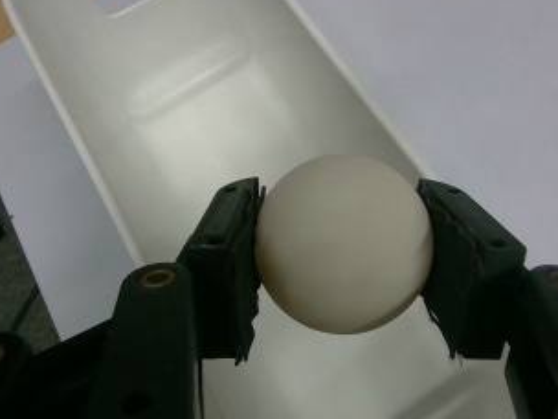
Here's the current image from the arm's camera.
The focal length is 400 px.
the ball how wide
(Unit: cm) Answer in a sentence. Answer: The ball measures 4.0cm across.
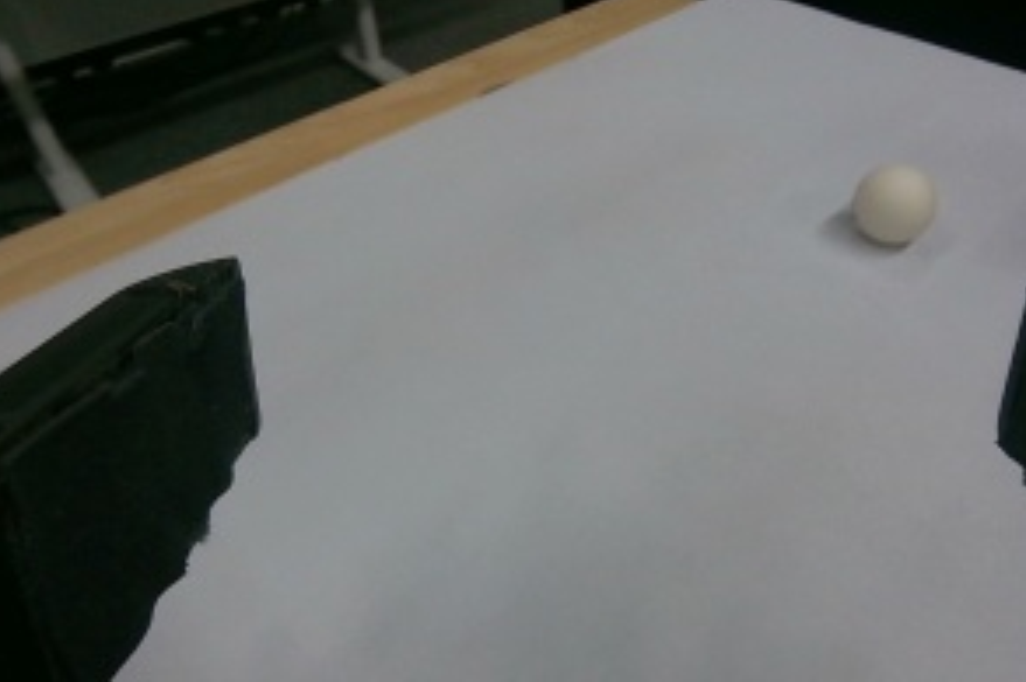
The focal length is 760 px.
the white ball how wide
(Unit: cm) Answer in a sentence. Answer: The white ball measures 3.9cm across.
